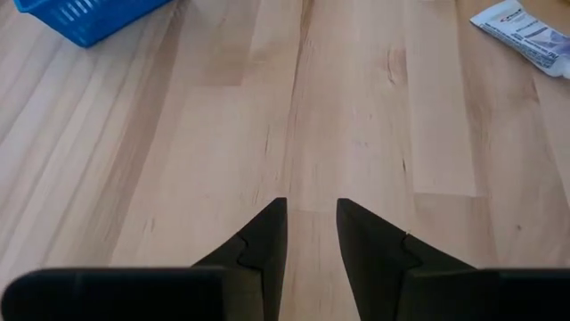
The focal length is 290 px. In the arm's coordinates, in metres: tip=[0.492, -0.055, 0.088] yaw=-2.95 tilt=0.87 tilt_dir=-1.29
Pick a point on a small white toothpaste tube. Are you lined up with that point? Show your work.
Small white toothpaste tube: at (543, 45)
Where the gripper would land if lowered straight down: (318, 259)
Offset right in the image ~ 0.178 m
Offset up in the image ~ 0.145 m
Image right, in the arm's axes = (cos(yaw), sin(yaw)) = (cos(-2.95), sin(-2.95)) = (-0.982, -0.190)
Image up, in the arm's axes = (-sin(yaw), cos(yaw)) = (0.190, -0.982)
Move = offset right * image right + offset up * image up = 0.178 * (-0.982, -0.190) + 0.145 * (0.190, -0.982) = (-0.147, -0.176) m
New position = tip + move = (0.492, -0.055) + (-0.147, -0.176) = (0.345, -0.231) m
Distance to move = sqrt((-0.147)**2 + (-0.176)**2) = 0.229 m
Lined up (within 0.02 m)? 0.229 >= 0.02, so no
